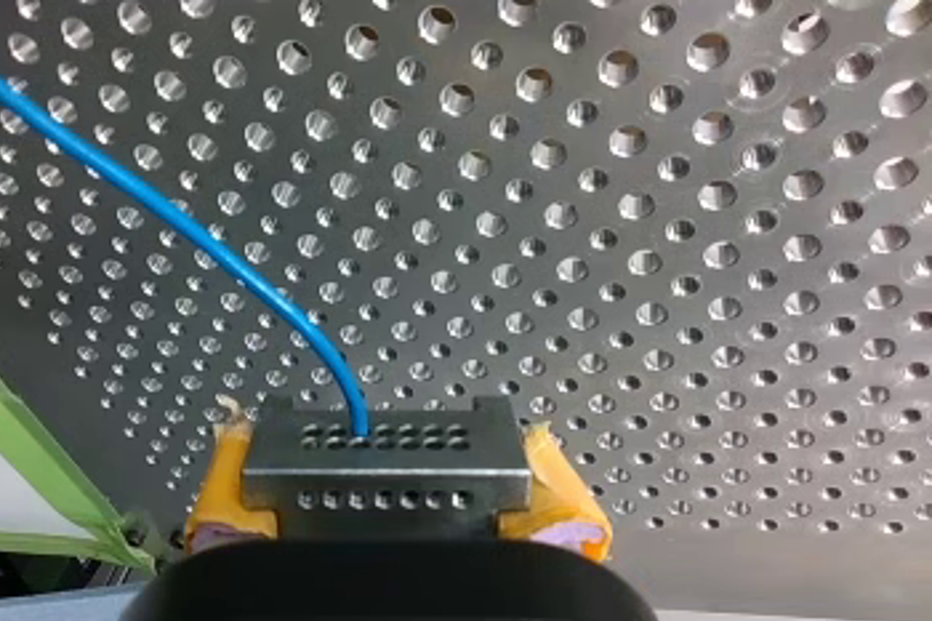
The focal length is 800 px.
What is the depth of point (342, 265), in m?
0.26
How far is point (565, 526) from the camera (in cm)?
11.1
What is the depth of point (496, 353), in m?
0.27
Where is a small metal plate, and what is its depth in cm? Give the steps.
Location: (416, 483)
Edges: (246, 470), (528, 467)
Size in the image = sqrt((528 - 246)^2 + (470 - 467)^2) = 282 px
Actual size: about 3.9 cm
Distance = focal length * actual size / size in the image = 800 * 3.9 / 282 = 11.1 cm
